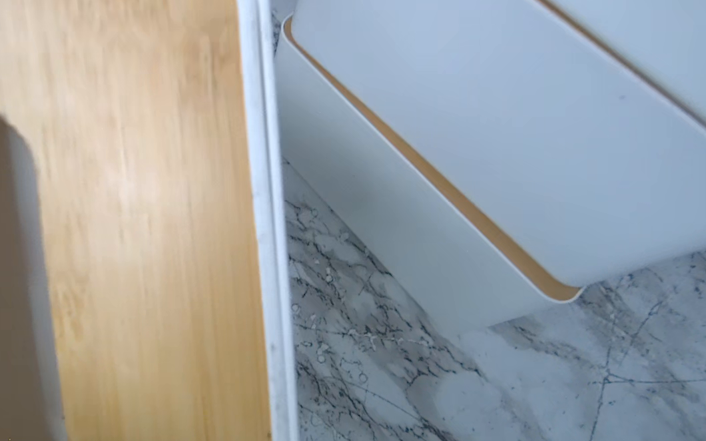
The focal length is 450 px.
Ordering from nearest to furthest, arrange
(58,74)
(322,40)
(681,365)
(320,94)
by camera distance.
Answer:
(58,74) < (322,40) < (320,94) < (681,365)

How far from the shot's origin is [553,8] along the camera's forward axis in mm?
181

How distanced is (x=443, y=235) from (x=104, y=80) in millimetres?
227

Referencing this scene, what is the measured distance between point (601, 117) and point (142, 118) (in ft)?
0.56

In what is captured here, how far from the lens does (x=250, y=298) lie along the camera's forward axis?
8.4cm

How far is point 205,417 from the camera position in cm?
8.3

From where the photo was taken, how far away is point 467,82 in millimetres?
216

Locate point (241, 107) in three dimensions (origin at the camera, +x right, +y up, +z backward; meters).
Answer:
(-0.021, 0.020, -0.081)

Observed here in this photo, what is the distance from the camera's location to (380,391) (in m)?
0.31

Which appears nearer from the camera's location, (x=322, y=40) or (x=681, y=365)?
(x=322, y=40)

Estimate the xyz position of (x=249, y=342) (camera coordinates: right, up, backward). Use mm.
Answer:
(-20, -22, -84)

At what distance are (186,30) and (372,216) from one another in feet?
0.80

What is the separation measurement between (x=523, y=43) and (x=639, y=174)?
0.06 meters

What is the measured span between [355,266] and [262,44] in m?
0.27

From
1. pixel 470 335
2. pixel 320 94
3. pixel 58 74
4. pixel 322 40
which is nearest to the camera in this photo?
pixel 58 74

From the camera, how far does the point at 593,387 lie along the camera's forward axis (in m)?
0.36

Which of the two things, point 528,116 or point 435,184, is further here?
point 435,184

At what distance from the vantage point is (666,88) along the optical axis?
17.7 cm

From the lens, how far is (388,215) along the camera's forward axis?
0.30 meters

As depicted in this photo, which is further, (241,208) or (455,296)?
(455,296)

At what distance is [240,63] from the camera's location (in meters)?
0.08

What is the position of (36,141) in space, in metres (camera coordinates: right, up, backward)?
(-0.057, 0.014, -0.070)

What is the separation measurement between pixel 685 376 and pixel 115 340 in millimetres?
421
